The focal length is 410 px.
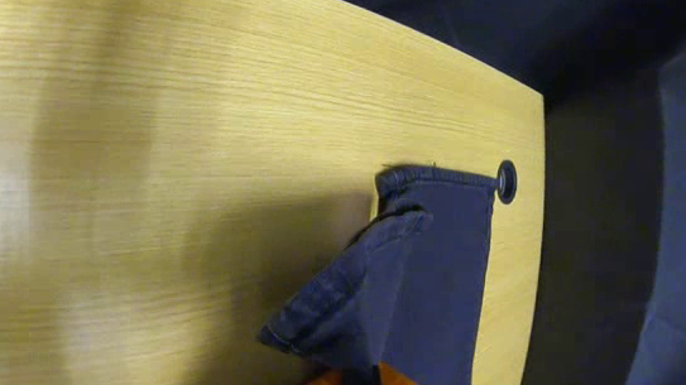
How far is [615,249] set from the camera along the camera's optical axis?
452 millimetres

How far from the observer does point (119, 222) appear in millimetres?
192

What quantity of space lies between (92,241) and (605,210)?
1.853 ft

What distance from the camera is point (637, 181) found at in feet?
1.399

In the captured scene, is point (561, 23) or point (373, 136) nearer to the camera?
point (373, 136)

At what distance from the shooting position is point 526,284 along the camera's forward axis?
53.8 cm

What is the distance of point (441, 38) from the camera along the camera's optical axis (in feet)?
2.143

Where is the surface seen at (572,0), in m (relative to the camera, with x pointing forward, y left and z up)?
(0.472, -0.337, 0.334)

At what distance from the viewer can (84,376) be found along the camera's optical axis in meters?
0.174

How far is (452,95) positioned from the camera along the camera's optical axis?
37.5cm

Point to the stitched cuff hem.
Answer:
[322, 308]

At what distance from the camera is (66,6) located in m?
0.156

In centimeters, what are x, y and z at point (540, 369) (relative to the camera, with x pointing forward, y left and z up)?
(54.4, -31.8, -32.7)

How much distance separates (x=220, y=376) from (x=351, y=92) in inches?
9.62

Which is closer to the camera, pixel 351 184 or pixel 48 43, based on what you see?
pixel 48 43

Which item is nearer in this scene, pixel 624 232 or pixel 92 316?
pixel 92 316

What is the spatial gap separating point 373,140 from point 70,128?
0.699 feet

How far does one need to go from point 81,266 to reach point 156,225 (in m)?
0.050
